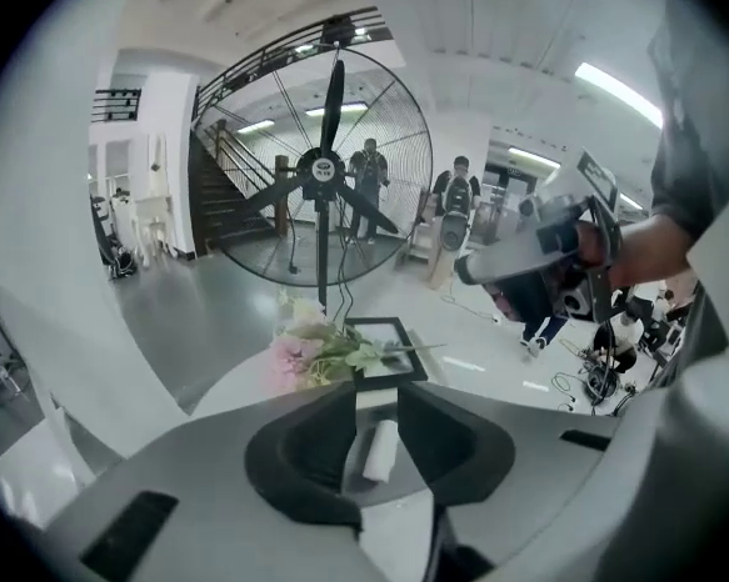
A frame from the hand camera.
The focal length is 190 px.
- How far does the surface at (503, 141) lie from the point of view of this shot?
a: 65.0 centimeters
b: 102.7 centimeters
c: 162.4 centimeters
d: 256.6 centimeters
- d
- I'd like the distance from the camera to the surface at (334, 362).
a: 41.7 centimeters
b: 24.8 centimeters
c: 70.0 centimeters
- b
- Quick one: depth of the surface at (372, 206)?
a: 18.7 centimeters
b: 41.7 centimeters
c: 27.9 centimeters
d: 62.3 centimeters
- d
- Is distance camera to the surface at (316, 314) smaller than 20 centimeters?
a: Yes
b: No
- b
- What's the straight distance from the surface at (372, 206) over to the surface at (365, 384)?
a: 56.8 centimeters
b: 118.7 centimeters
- a
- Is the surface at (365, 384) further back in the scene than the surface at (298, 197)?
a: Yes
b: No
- b
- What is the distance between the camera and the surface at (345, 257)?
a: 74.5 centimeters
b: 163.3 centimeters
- a
